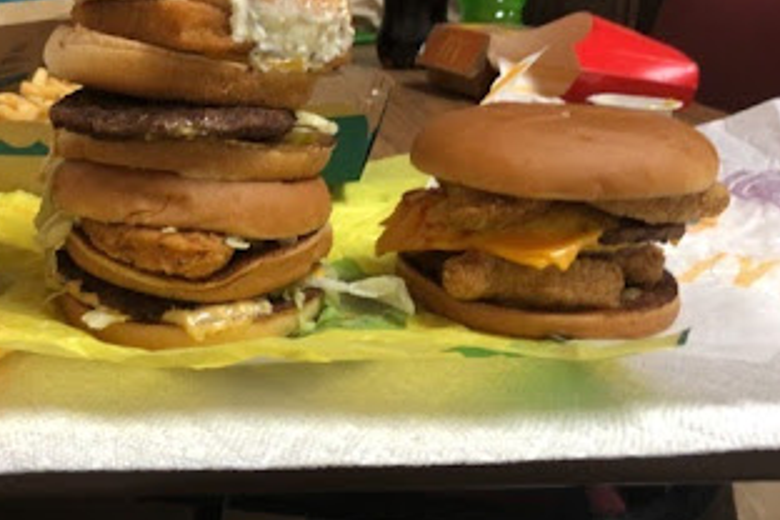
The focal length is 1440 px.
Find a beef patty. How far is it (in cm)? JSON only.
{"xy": [166, 118], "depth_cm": 45.8}
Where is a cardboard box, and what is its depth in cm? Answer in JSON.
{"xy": [561, 63], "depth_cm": 74.4}
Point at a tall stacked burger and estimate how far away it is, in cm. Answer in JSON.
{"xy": [198, 106], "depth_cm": 46.6}
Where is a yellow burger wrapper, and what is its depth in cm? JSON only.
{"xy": [61, 338], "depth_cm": 46.8}
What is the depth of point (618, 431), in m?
0.433
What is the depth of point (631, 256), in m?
0.496
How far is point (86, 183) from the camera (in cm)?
47.9
